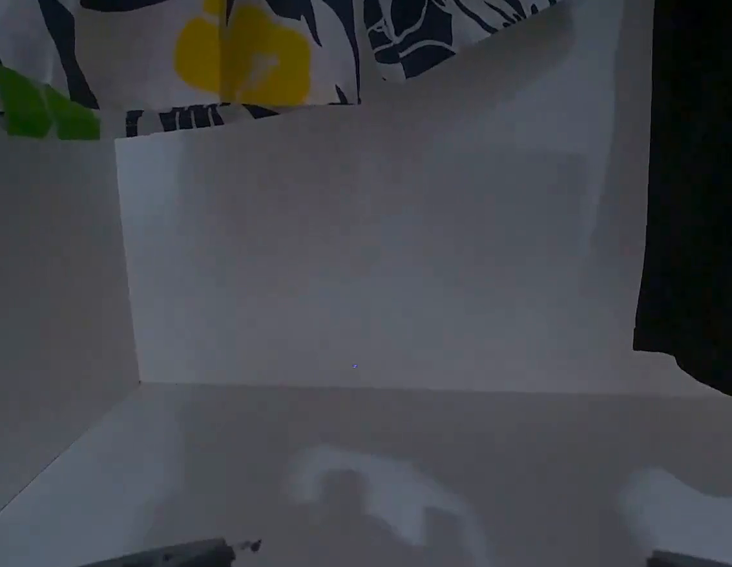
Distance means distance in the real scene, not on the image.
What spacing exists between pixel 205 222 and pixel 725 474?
0.601 metres

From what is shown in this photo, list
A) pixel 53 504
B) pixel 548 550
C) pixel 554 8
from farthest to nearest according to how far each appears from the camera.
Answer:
1. pixel 554 8
2. pixel 53 504
3. pixel 548 550

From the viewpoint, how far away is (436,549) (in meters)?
0.443

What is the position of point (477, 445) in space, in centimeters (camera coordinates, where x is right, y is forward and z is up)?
(11.0, 60.6, -15.9)

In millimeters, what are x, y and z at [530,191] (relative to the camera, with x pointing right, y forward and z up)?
(177, 682, 104)

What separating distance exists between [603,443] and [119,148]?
23.90 inches

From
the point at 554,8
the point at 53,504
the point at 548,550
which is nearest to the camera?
the point at 548,550

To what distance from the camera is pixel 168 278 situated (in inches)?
29.26

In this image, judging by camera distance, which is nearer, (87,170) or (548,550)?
(548,550)

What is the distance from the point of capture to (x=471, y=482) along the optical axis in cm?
53.6

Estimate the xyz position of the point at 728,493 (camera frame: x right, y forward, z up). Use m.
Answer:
(0.316, 0.490, -0.178)

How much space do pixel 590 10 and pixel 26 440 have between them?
68.2 centimetres

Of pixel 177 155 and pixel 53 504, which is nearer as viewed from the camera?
pixel 53 504

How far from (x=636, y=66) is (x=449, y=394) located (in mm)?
415

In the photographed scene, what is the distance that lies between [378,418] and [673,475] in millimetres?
307

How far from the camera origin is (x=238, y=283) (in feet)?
2.418

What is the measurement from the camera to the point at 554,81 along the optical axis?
653 mm

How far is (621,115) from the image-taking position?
0.654 metres

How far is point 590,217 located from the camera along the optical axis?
0.681 m

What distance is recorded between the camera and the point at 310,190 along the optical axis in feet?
2.313

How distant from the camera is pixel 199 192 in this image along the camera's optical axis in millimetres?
717

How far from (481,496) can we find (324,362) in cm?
29.4

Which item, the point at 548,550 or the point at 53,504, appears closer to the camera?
the point at 548,550
